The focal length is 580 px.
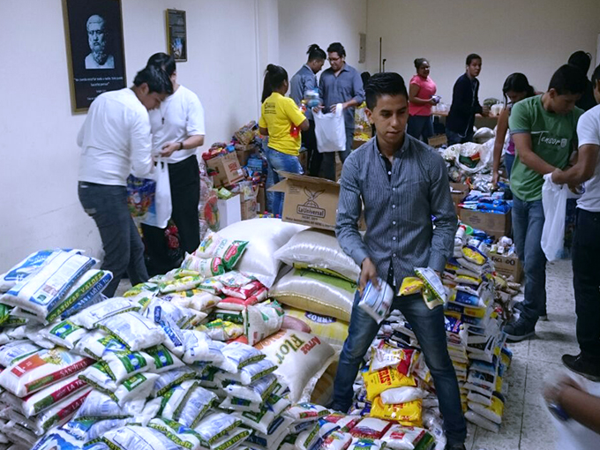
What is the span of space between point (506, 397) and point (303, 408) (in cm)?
117

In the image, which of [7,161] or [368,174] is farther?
[7,161]

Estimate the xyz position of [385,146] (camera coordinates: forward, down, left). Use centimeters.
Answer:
(233, -32, -34)

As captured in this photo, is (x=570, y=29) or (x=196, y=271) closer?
(x=196, y=271)

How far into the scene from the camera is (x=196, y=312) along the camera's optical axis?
266 cm

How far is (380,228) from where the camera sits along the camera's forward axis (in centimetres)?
234

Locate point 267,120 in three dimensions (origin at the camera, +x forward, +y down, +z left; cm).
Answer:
(519, -93, 28)

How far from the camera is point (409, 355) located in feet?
8.84

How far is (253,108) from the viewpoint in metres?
6.60

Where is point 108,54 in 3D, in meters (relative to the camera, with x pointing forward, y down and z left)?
(4.28, -1.24, 1.39)

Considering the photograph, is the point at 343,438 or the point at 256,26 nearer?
the point at 343,438

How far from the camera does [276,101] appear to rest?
5069mm

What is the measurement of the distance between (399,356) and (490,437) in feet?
1.71

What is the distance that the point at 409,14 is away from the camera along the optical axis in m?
10.0

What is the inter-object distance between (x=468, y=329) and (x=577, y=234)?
2.57 ft

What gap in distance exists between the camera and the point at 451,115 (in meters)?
7.44

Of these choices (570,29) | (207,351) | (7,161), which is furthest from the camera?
(570,29)

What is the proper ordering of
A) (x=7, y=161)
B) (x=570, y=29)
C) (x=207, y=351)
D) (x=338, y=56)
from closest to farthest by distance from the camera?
(x=207, y=351)
(x=7, y=161)
(x=338, y=56)
(x=570, y=29)

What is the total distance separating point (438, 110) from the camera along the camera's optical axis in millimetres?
8754

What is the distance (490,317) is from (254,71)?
15.1 ft

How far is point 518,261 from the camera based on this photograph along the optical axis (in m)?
4.14

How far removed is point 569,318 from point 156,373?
2775 millimetres

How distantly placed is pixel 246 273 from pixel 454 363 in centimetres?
119
